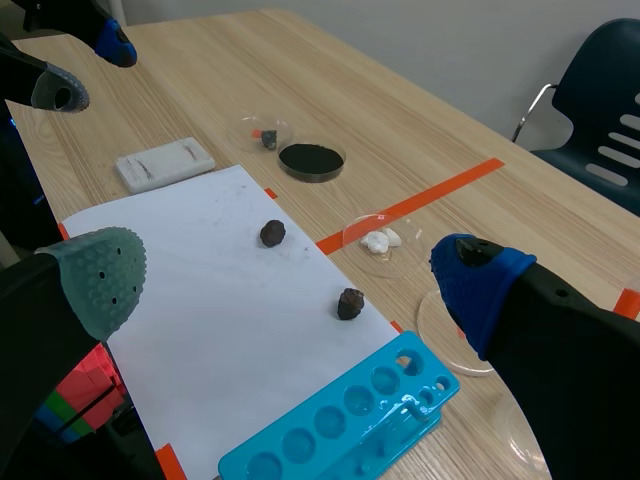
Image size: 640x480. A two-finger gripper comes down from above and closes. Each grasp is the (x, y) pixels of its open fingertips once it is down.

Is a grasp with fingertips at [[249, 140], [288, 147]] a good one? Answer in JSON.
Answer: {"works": true}

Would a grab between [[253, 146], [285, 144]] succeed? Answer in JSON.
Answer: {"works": true}

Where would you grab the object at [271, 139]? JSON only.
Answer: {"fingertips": [[254, 143], [283, 144]]}

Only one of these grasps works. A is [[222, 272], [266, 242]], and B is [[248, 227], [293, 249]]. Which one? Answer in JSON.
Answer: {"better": "B", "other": "finger_hits_object"}

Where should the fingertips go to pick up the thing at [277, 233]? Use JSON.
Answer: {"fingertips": [[250, 236], [295, 237]]}

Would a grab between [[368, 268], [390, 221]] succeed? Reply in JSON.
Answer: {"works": true}

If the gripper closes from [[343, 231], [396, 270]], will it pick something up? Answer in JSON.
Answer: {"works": false, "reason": "slips"}

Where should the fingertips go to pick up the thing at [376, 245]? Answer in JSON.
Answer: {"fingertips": [[363, 261], [394, 225]]}

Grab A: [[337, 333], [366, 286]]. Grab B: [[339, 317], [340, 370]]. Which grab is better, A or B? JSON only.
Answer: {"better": "A", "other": "finger_hits_object"}

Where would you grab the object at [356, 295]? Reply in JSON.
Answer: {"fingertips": [[327, 301], [373, 315]]}

